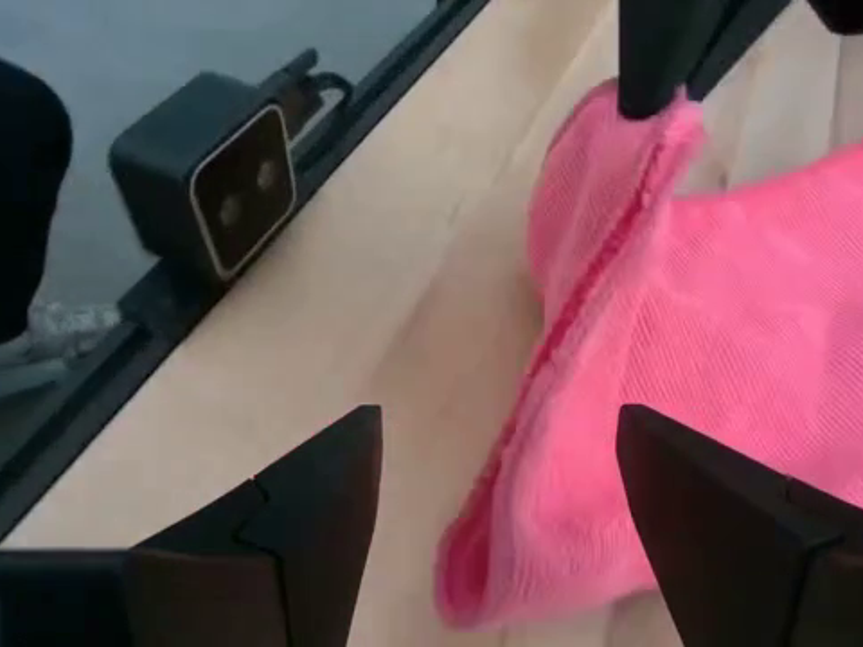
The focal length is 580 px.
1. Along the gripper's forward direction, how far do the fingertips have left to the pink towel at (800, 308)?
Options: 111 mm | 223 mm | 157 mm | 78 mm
111 mm
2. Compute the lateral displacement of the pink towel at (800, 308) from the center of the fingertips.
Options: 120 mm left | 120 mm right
120 mm right
